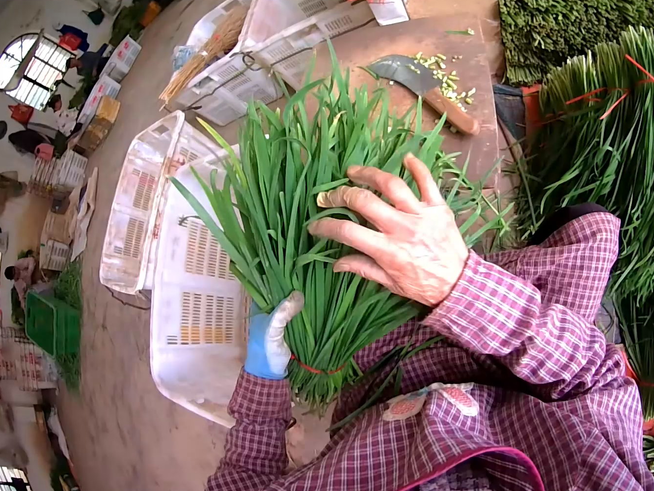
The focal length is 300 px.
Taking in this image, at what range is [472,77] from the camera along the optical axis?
1.388 feet

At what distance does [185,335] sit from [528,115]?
1253mm

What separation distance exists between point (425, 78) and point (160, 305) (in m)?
0.88

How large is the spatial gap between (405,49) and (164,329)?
3.143 ft

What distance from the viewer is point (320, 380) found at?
396mm

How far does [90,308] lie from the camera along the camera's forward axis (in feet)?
5.78

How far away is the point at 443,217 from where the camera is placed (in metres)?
0.24

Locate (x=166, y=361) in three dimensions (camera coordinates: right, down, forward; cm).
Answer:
(-48.1, 34.2, 75.4)

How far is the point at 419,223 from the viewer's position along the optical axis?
0.759ft

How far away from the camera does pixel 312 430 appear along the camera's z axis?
811 millimetres

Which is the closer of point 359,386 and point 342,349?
point 342,349

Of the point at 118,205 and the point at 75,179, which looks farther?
the point at 75,179

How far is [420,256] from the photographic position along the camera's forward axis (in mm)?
231

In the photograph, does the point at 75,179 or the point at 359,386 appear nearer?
the point at 359,386

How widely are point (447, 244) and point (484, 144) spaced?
0.27 metres

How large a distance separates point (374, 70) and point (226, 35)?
0.91 m

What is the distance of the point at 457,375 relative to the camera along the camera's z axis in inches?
15.54

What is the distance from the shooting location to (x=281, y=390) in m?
0.36

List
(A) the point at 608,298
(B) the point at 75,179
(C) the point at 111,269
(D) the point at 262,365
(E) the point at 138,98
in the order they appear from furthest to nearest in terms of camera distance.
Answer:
(B) the point at 75,179, (E) the point at 138,98, (C) the point at 111,269, (A) the point at 608,298, (D) the point at 262,365

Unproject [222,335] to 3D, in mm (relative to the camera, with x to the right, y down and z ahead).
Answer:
(-363, 306, 961)

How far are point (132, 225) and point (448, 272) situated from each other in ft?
4.47

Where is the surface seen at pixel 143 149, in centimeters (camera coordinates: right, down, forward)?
(-87.4, -44.6, 117.9)

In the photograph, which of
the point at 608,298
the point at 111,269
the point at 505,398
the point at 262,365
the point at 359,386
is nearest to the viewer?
the point at 505,398
